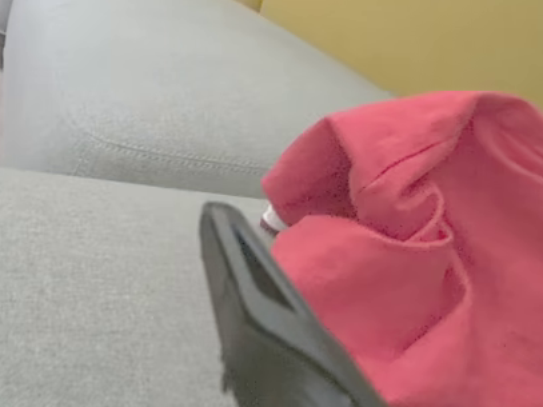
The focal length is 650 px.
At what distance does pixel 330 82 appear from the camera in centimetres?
98.9

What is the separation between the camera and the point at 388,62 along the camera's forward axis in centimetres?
120.0

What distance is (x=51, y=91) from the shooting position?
0.71 m

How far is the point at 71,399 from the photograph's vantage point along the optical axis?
237mm

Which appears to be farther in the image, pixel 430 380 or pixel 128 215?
pixel 128 215

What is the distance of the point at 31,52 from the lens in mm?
899

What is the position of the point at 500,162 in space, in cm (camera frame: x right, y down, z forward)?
(8.7, -1.7, 29.4)

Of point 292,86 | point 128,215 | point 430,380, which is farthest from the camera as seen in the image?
point 292,86

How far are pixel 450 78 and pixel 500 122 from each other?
0.78 meters

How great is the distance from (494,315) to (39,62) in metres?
0.70

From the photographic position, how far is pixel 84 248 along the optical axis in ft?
1.10

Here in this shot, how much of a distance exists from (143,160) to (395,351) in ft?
1.31

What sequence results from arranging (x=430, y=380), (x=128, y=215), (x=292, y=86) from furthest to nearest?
(x=292, y=86) → (x=128, y=215) → (x=430, y=380)

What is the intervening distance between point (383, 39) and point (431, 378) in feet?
3.39

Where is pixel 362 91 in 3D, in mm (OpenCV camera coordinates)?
(121, -159, 993)

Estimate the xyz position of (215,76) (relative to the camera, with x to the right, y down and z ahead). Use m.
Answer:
(-0.067, -0.156, 0.813)

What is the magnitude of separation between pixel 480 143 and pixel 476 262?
0.156 feet

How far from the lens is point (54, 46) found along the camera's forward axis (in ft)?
2.81

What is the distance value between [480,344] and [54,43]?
74.9 cm

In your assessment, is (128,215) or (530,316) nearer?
(530,316)

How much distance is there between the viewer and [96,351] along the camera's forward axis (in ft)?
0.87

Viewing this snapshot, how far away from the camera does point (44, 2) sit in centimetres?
109.2
